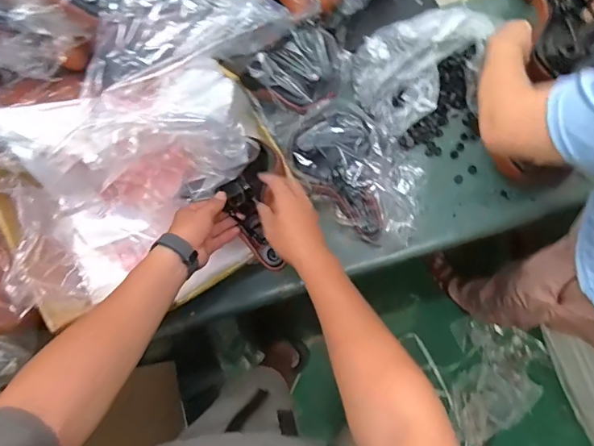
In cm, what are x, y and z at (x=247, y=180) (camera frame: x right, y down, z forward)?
(-7.9, -7.0, 75.5)

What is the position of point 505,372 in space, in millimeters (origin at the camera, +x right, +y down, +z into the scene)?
(658, 470, 1378)

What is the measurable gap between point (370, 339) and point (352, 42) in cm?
69.4

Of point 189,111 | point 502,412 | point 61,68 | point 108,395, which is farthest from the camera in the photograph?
point 502,412

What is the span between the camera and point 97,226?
837 millimetres

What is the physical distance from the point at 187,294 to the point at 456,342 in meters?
0.993

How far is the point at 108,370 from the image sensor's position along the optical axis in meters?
0.520

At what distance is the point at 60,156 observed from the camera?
0.649 metres

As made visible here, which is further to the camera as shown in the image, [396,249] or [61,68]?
[396,249]

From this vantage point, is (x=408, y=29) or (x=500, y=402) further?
(x=500, y=402)

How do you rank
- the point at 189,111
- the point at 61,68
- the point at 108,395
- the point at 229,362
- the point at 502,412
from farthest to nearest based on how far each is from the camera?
the point at 229,362
the point at 502,412
the point at 61,68
the point at 189,111
the point at 108,395

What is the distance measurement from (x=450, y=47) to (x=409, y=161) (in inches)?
9.43

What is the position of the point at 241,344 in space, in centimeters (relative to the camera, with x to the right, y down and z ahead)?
(-18.3, 40.8, 153.6)

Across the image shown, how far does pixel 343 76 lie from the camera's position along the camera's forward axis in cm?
91.5

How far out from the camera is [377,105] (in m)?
0.886

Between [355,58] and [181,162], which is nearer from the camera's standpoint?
[181,162]

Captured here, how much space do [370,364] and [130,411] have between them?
2.581 ft

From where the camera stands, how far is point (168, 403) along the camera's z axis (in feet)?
3.696

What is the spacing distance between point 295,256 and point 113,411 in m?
0.676

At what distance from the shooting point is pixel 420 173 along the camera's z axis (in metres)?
0.869

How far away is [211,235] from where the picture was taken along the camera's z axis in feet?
2.390

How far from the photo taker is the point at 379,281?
1433mm

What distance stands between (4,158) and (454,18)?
0.830 metres
